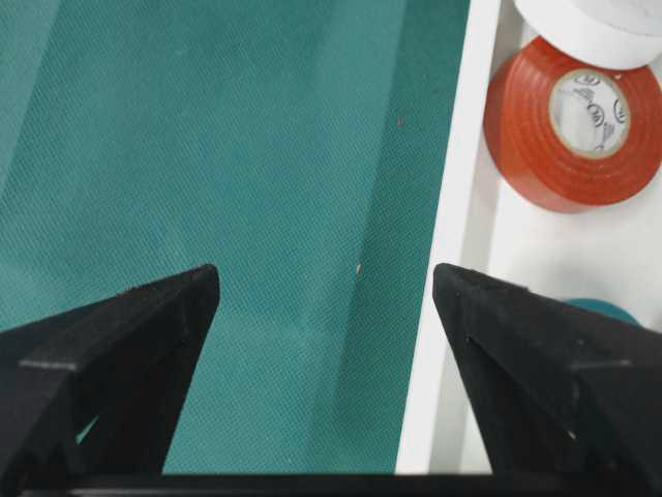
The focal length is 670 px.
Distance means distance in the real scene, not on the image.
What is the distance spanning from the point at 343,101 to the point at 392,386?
111 mm

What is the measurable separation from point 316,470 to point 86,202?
0.125 m

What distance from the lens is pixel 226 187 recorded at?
9.69 inches

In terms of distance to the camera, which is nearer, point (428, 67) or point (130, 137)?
point (130, 137)

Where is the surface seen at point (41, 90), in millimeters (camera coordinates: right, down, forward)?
(-98, -58, 233)

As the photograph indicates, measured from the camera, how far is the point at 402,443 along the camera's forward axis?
0.212 m

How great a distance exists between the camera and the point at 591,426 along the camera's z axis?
82mm

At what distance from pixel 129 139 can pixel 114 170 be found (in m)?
0.013

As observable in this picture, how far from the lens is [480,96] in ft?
0.751

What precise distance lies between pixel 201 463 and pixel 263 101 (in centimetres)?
13.3

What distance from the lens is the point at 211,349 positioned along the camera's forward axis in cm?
23.8

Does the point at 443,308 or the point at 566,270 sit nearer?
the point at 443,308

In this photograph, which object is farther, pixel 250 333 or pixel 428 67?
pixel 428 67

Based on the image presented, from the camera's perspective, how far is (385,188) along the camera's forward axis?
262mm

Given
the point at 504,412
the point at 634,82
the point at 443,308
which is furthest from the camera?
the point at 634,82

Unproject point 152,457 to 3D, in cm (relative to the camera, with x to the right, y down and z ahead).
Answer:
(-3.1, 3.5, 11.9)

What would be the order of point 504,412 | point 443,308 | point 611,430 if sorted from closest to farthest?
point 611,430
point 504,412
point 443,308

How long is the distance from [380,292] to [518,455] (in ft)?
0.470

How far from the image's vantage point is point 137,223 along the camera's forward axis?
23.7 centimetres

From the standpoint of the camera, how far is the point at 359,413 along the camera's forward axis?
25.0cm

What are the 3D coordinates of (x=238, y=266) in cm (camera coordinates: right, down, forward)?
(-3.2, 0.3, 24.4)

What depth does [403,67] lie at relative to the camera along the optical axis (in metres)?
0.270

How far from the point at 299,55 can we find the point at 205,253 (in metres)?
0.085
